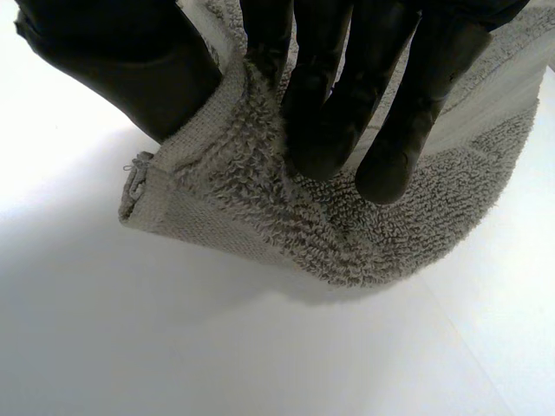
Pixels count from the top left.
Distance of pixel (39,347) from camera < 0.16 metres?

yes

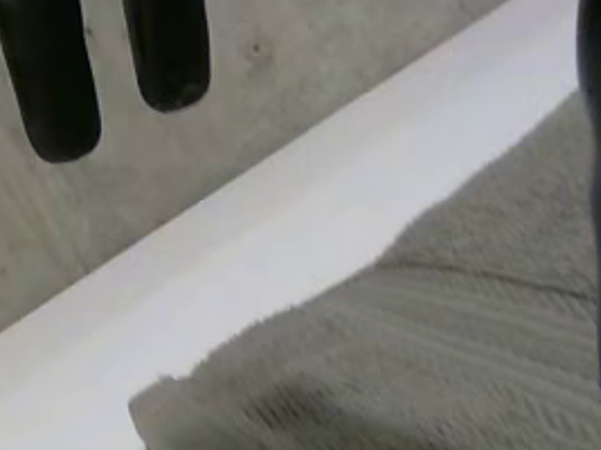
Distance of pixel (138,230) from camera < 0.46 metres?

no

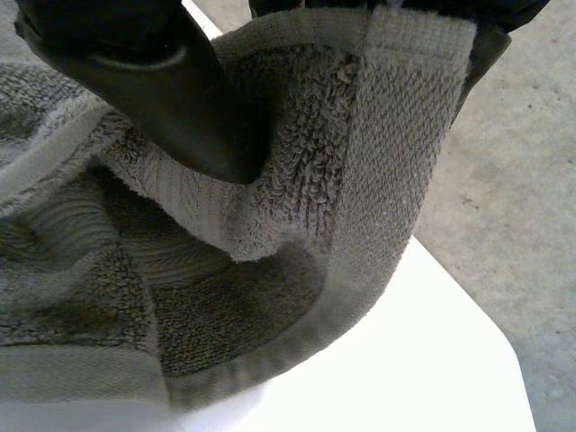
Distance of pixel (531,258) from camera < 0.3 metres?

no

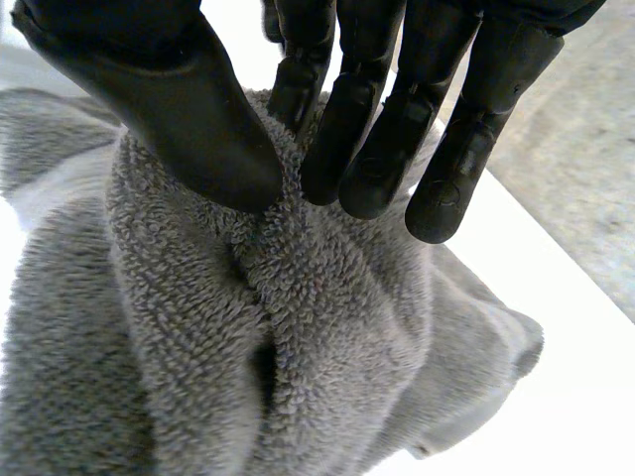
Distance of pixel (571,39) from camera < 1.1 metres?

yes

